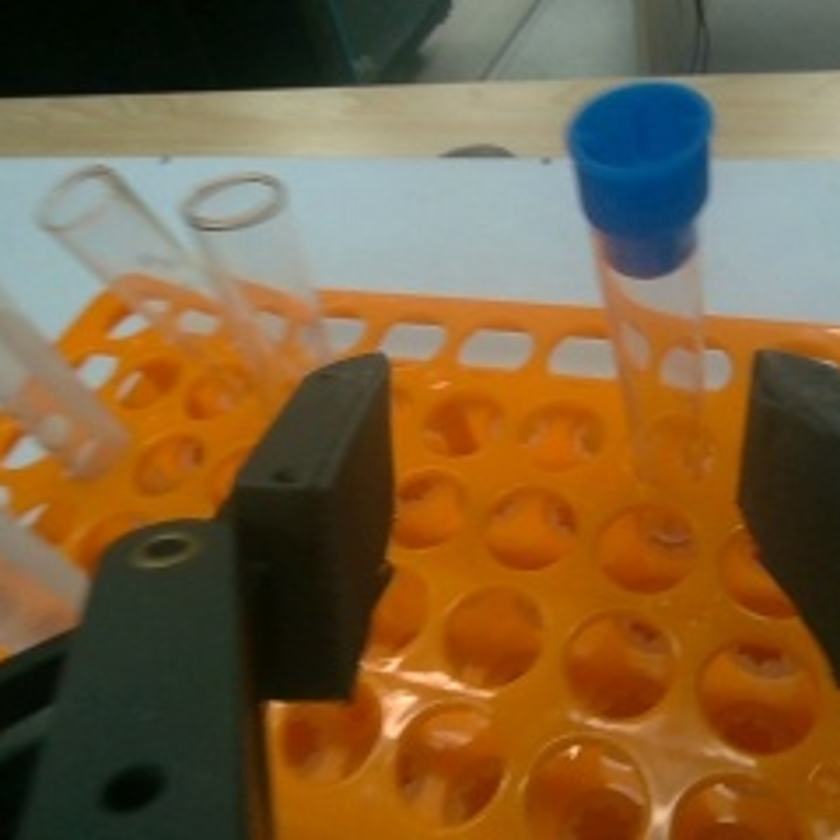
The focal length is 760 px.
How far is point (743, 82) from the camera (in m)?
0.360
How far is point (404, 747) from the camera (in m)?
0.125
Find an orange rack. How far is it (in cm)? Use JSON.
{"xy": [600, 698], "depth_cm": 12.5}
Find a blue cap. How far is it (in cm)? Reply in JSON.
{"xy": [642, 131], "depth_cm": 8.9}
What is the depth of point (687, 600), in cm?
13.1
